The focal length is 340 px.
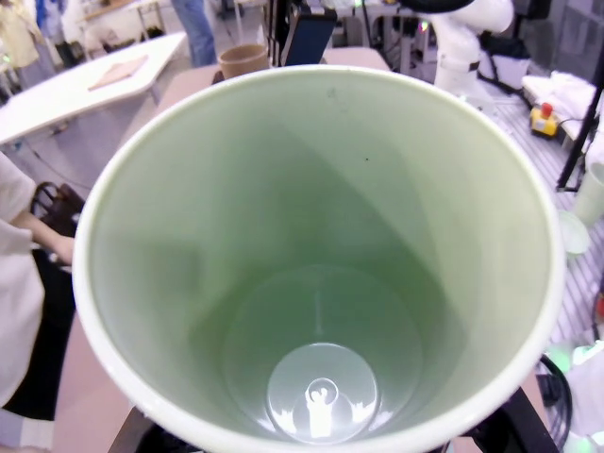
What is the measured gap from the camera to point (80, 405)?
1.067ft

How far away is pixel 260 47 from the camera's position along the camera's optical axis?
1.683 feet

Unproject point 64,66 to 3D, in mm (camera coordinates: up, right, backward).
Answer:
(2504, -3394, -3416)

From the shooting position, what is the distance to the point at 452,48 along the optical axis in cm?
71.0

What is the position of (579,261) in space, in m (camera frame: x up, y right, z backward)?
(-0.034, 0.586, -0.570)

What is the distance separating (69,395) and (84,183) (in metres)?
2.310

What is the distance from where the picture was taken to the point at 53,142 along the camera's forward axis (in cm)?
254.4

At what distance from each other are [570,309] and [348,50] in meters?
0.894

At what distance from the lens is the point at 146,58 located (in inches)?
43.56

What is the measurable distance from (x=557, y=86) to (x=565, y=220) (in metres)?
0.643

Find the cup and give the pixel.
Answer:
(311, 245)

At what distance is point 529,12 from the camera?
202.1 centimetres

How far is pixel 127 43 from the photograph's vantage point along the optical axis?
141.07 inches

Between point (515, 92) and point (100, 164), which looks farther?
point (100, 164)

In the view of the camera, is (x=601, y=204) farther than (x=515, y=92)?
No

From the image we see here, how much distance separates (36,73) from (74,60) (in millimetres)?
1205

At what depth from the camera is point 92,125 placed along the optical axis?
264.1 cm

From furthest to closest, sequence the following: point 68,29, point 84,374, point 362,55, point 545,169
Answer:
1. point 68,29
2. point 362,55
3. point 545,169
4. point 84,374
